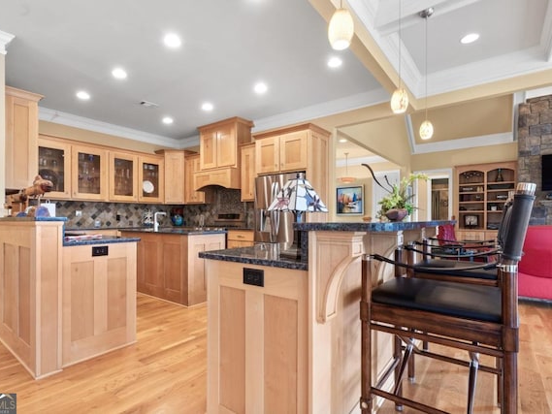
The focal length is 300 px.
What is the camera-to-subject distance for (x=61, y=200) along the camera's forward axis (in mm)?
4589

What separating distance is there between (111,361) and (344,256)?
2.05 m

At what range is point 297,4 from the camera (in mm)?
2291

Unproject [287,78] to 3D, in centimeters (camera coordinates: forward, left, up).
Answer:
(355, -13, 151)

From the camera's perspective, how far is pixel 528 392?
193 cm

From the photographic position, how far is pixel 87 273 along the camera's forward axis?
88.1 inches

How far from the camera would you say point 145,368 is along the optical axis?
2094 mm

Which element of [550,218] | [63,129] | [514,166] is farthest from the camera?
[514,166]

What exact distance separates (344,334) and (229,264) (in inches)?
26.3

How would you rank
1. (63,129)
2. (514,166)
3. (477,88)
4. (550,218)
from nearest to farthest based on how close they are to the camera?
(477,88) < (63,129) < (550,218) < (514,166)

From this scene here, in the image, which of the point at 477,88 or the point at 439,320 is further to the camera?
the point at 477,88

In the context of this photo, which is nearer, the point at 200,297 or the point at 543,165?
the point at 200,297

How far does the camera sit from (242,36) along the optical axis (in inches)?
106

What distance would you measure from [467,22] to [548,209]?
450 centimetres

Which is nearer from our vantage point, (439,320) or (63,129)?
(439,320)

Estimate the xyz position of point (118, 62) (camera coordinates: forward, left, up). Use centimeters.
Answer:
(311, 166, 152)

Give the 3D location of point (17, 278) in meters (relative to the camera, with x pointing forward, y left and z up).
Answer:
(2.19, 1.94, -0.54)

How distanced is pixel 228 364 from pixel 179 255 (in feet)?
7.72

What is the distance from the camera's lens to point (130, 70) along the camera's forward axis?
3288mm

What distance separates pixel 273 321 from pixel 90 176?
4.65 m

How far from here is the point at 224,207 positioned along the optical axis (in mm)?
5821

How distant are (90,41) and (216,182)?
2738 mm

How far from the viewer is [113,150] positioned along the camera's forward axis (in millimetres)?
5018
